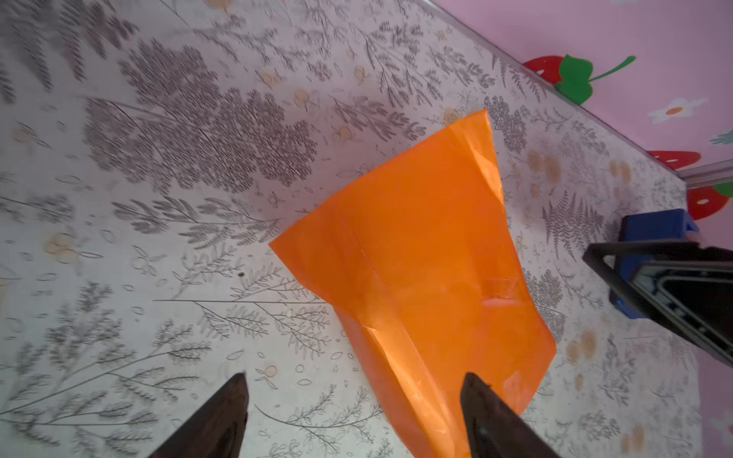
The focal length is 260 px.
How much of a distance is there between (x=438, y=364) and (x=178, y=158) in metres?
0.21

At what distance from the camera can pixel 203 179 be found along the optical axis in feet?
0.60

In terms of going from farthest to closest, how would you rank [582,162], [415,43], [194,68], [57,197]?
[582,162] > [415,43] > [194,68] > [57,197]

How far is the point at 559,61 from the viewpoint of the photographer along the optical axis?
0.35 meters

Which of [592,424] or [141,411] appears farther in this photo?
[592,424]

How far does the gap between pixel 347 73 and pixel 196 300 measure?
0.22 metres

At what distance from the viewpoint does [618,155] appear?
43.3cm

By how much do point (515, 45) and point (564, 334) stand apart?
0.36m

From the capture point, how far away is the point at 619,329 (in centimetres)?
38.6

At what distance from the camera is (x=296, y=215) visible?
0.21 metres

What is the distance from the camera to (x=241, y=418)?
8.7cm

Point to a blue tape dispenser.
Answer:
[650, 233]

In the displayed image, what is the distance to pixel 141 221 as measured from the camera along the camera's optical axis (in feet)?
0.55

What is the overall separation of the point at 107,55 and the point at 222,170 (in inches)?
3.70

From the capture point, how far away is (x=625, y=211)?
1.399ft

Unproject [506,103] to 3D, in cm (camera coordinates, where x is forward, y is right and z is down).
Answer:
(32.5, 18.8, -16.0)

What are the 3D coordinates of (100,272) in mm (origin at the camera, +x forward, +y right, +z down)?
(158, -158, 20)

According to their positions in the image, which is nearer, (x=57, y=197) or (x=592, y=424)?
(x=57, y=197)
